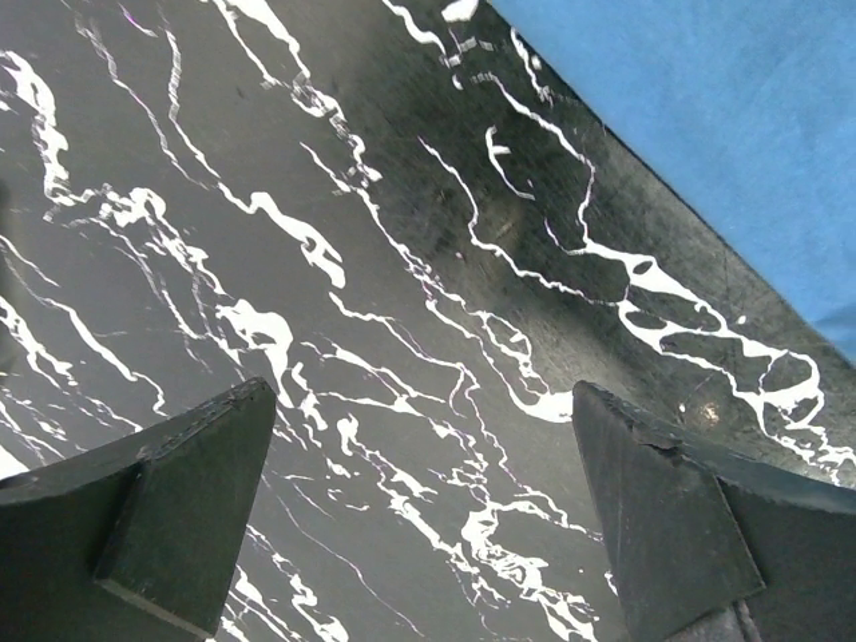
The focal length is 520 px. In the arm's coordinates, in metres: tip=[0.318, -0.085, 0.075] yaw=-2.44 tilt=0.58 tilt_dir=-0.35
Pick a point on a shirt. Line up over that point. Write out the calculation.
Shirt: at (722, 121)
Spot straight below the gripper: (476, 317)
Offset right in the picture ≈ 0.073 m
Offset up in the picture ≈ 0.074 m
Picture right, in the arm's axes = (cos(yaw), sin(yaw)) = (cos(-2.44), sin(-2.44)) = (-0.764, -0.645)
Picture up, in the arm's axes = (-sin(yaw), cos(yaw)) = (0.645, -0.764)
Move = offset right × picture right + offset up × picture up = 0.073 × (-0.764, -0.645) + 0.074 × (0.645, -0.764) = (-0.008, -0.104) m
Target = tip + move = (0.318, -0.085) + (-0.008, -0.104) = (0.310, -0.189) m
Distance to move = √((-0.008)² + (-0.104)²) = 0.104 m
Lined up to begin with (within 0.02 m)? 0.104 ≥ 0.02, so no
